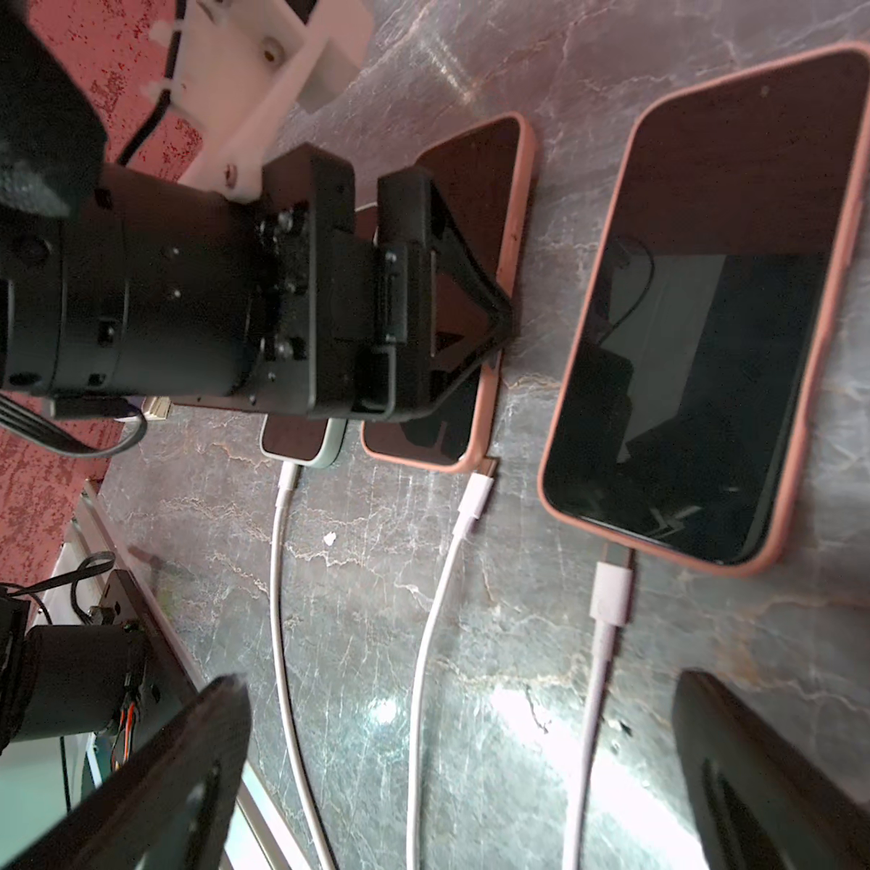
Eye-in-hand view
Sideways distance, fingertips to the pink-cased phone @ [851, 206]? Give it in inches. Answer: Right by 4.3 inches
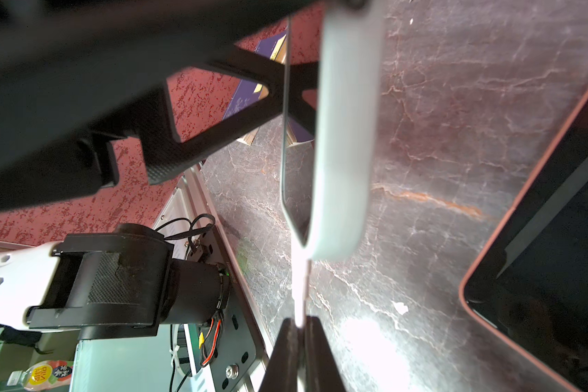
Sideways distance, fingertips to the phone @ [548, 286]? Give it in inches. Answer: Right by 4.9 inches
